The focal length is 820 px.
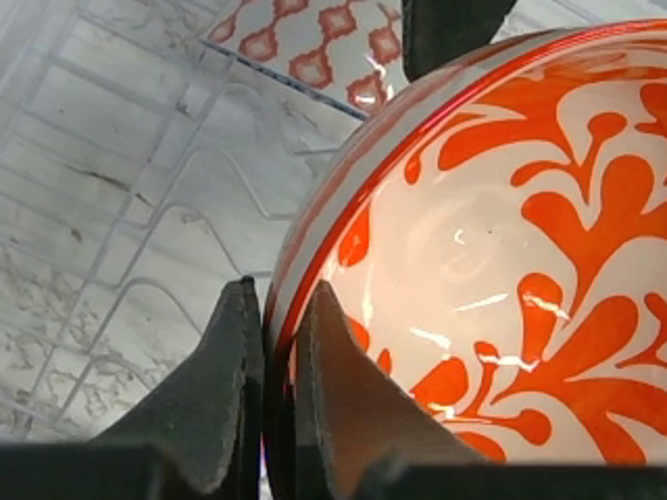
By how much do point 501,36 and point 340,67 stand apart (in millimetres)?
223

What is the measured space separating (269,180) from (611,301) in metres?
0.257

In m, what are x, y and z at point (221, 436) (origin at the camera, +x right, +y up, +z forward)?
(-0.011, -0.018, 0.080)

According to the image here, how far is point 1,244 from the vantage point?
1.196ft

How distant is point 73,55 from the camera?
397 mm

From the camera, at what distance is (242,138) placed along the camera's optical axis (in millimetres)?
418

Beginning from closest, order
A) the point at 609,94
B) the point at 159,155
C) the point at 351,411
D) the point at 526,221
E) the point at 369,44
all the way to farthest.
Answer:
the point at 351,411
the point at 609,94
the point at 526,221
the point at 369,44
the point at 159,155

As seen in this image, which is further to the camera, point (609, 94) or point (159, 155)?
point (159, 155)

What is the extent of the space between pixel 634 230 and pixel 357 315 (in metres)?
0.062

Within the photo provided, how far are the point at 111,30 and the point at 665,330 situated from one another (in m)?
0.321

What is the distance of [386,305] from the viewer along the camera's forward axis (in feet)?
0.571

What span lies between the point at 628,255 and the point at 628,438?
40 millimetres

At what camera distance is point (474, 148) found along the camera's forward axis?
0.163m

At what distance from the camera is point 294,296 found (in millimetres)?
116

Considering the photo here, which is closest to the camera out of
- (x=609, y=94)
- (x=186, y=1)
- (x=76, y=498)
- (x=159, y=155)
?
(x=76, y=498)

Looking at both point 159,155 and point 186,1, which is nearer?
point 159,155

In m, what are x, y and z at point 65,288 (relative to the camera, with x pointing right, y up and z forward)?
(-0.123, -0.017, 0.370)

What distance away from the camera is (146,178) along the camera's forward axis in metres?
0.395

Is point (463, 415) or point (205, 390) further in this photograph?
point (463, 415)

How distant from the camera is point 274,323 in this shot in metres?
0.119

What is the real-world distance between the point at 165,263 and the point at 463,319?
0.761 feet

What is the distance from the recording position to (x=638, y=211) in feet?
0.573

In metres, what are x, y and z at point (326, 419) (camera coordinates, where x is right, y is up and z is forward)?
(-0.001, -0.017, 0.085)
